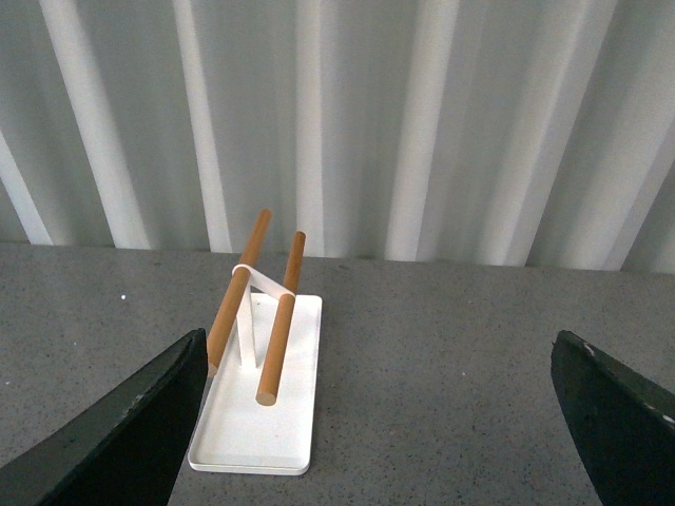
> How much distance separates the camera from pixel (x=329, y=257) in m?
0.686 m.
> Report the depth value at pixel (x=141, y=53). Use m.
0.547 m.
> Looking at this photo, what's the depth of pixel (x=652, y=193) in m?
0.614 m.
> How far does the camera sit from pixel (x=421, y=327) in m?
0.543 m.
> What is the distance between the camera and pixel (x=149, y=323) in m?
0.528 m.
